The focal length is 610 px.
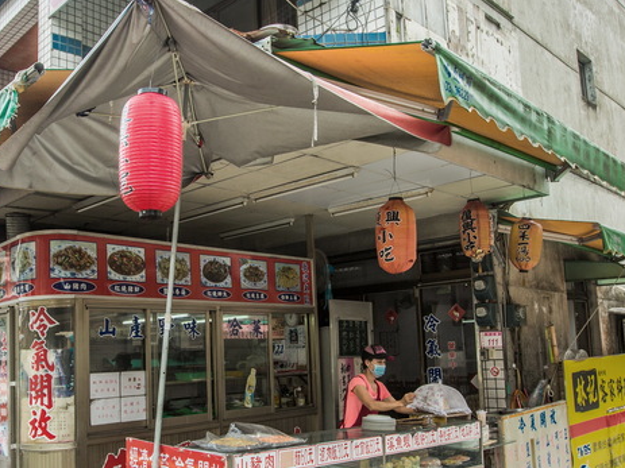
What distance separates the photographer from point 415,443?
490 centimetres

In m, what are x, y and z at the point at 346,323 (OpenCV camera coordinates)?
(0.46, 1.37, 9.45)

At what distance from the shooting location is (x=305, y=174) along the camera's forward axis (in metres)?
6.29

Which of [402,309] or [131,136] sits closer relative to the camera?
[131,136]

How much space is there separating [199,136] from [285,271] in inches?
140

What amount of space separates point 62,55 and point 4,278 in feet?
12.8

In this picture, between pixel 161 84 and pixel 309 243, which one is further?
pixel 309 243

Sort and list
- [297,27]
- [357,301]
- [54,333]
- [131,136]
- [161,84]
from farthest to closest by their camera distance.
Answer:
1. [357,301]
2. [297,27]
3. [54,333]
4. [161,84]
5. [131,136]

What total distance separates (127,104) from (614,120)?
1306 centimetres

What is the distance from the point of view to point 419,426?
5.54 meters

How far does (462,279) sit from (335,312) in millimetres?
1816

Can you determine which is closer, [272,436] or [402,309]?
[272,436]

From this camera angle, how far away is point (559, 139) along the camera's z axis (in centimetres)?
588

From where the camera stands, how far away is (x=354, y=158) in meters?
5.83

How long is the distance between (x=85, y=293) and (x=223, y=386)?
2.06 meters

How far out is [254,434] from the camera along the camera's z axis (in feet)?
16.1

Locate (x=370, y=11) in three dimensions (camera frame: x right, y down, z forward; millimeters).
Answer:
(579, -2429, 7131)

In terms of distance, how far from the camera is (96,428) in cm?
599

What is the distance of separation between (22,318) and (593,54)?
40.1 feet

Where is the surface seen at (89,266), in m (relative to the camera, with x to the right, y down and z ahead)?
(-2.33, 0.34, 6.12)

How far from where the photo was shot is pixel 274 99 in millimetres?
3950

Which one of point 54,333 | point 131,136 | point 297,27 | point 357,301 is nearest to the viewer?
point 131,136

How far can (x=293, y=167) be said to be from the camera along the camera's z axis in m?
5.99
